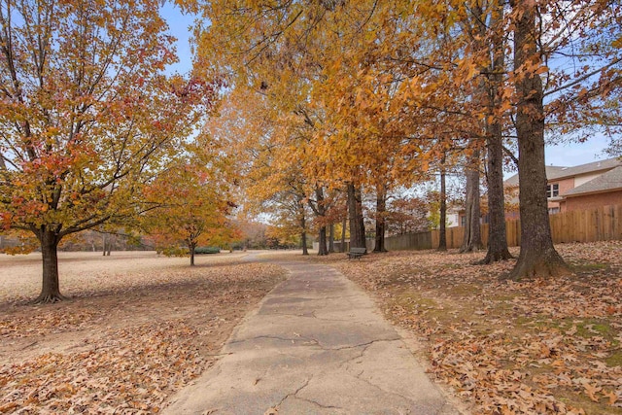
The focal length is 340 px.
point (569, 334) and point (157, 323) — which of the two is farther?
point (157, 323)

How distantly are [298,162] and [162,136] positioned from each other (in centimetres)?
1021

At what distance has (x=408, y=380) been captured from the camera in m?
3.39

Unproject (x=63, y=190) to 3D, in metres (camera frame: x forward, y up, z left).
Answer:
(8.77, 0.43, 6.43)

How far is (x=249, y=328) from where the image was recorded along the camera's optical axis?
5.57 m

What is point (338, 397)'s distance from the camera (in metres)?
3.10

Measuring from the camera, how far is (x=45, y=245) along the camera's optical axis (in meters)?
8.91

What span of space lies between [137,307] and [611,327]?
886 cm

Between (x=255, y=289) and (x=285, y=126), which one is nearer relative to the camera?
(x=255, y=289)

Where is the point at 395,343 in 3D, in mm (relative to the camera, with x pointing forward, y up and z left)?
(4477, -1808, -1117)

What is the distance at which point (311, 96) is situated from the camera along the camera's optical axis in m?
5.83

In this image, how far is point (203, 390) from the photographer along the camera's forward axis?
11.2ft

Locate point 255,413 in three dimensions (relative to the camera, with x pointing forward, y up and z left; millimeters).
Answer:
(2893, -1769, 480)

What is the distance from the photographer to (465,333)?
4480 millimetres

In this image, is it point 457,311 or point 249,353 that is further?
point 457,311

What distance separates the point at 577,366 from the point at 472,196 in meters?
12.2

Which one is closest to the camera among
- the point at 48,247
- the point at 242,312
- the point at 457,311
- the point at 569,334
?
the point at 569,334

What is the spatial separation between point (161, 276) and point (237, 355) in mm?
13075

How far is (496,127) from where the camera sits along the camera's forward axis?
960 cm

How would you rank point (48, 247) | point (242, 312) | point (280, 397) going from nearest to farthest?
point (280, 397) → point (242, 312) → point (48, 247)

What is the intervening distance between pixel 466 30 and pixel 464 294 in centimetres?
473

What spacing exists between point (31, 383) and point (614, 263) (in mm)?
10492

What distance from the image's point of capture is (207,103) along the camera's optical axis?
9.78 m
